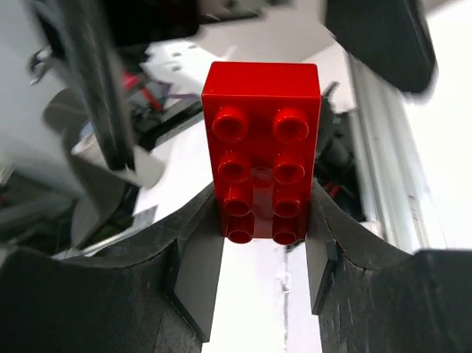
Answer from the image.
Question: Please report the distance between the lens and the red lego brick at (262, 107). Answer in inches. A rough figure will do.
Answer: about 4 inches

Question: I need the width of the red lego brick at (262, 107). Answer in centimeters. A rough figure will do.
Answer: about 3 centimeters

